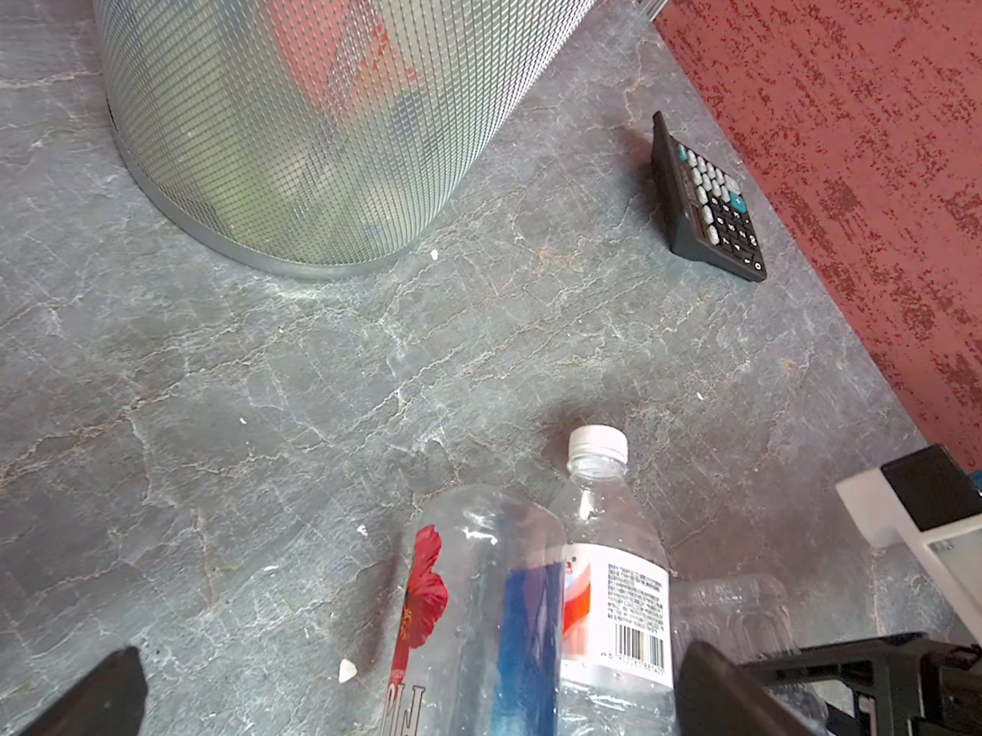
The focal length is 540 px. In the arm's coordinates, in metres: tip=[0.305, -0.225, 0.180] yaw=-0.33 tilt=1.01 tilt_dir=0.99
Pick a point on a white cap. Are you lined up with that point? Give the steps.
White cap: at (595, 439)
Spot straight below the gripper: (256, 683)
Gap right in the picture ≈ 0.166 m
Gap up in the picture ≈ 0.112 m
Picture right, in the arm's axes = (cos(yaw), sin(yaw)) = (cos(-0.33), sin(-0.33)) = (0.946, -0.324)
Picture up, in the arm's axes = (-sin(yaw), cos(yaw)) = (0.324, 0.946)
Move = gap right * picture right + gap up * picture up = 0.166 * (0.946, -0.324) + 0.112 * (0.324, 0.946) = (0.193, 0.052) m
New position = tip + move = (0.305, -0.225) + (0.193, 0.052) = (0.498, -0.173) m
Length of the move = sqrt(0.193^2 + 0.052^2) = 0.200 m
Lined up (within 0.02 m)? 0.200 >= 0.02, so no
